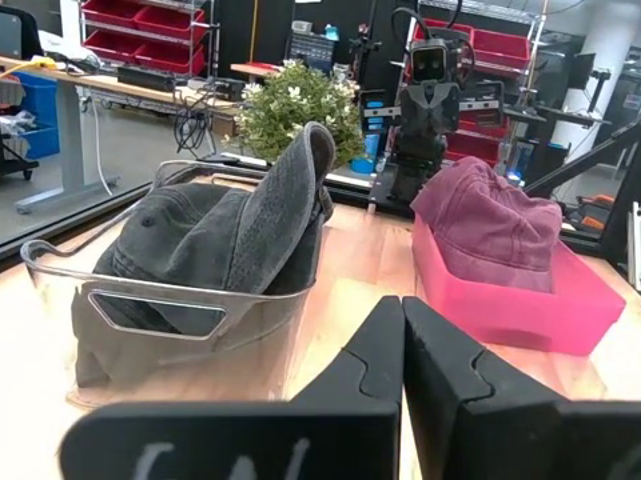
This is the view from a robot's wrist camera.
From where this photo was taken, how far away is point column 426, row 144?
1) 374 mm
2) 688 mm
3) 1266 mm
2
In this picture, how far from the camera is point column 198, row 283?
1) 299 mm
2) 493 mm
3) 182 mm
1
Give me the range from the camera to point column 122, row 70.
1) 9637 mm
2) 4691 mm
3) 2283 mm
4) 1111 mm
3
